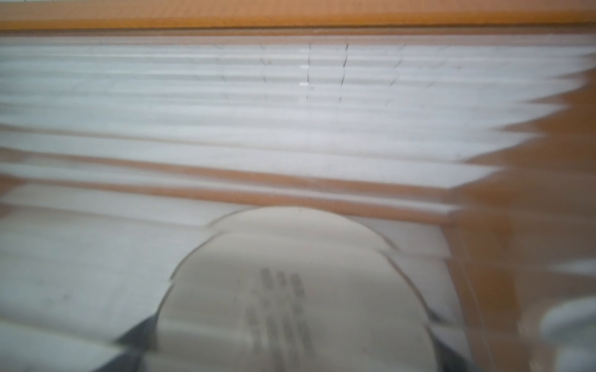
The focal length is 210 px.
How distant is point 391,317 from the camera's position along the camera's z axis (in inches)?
3.17

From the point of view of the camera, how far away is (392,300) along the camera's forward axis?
0.300 ft

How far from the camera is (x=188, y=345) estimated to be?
3.04 inches

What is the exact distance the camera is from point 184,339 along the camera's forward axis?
82 millimetres

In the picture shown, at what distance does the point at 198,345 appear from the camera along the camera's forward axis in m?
0.077

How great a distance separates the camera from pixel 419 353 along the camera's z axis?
0.066 metres

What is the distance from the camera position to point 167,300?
0.280ft
